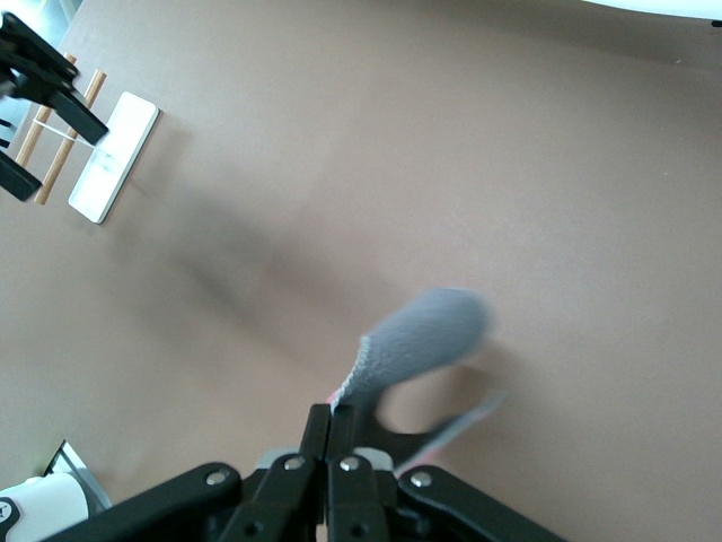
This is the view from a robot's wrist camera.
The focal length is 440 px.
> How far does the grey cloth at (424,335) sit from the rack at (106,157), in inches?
I get 33 inches.
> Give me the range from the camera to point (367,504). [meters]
0.10 meters.
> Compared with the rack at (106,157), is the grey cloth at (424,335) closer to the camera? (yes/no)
yes
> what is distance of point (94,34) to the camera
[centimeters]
93 centimeters from the camera.
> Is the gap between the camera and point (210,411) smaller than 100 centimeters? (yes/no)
yes
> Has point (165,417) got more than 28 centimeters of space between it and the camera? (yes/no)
yes
